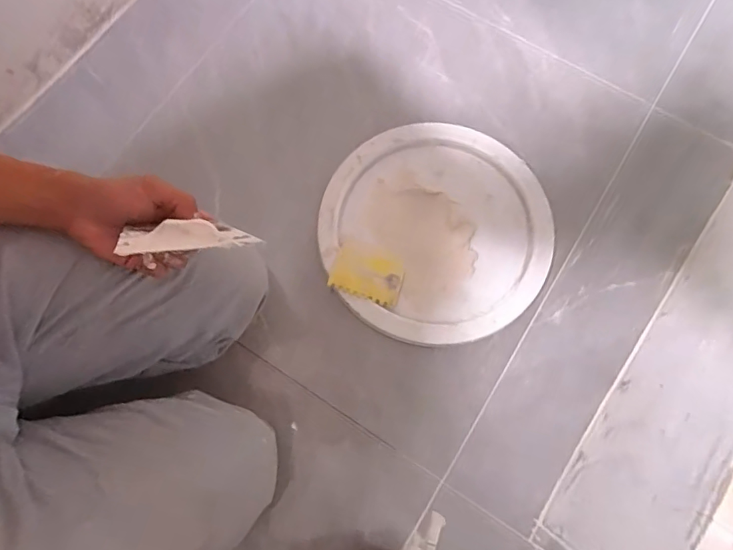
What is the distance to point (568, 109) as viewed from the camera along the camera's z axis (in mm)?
686

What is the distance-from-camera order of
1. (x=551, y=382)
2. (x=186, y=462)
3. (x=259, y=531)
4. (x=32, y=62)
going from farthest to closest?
(x=32, y=62)
(x=551, y=382)
(x=259, y=531)
(x=186, y=462)

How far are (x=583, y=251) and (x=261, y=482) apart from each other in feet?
1.601

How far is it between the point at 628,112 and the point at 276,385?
0.614 meters

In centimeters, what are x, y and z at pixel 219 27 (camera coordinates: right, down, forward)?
(-23.9, -40.3, 77.4)

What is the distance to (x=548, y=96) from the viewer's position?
0.684 meters

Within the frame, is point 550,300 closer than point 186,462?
No

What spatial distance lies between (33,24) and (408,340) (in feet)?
2.166

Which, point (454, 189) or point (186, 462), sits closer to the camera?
point (186, 462)

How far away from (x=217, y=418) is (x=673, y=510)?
40.5 cm

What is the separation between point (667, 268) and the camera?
621 mm

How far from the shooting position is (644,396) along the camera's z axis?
0.514 metres

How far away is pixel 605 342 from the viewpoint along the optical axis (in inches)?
23.05

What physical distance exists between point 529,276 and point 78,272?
507mm

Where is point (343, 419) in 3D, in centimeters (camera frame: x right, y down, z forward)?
(-2.8, 17.7, 58.3)

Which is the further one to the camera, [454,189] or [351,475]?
[454,189]

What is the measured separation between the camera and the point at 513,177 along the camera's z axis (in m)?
0.639

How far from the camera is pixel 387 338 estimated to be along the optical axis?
60.4 cm

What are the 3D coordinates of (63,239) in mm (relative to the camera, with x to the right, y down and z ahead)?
(-282, -33, 445)

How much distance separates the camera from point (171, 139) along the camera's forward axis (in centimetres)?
68.9

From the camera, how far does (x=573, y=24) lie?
0.819 metres

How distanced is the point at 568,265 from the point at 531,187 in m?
0.113

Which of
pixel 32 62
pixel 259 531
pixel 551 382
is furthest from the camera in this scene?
pixel 32 62
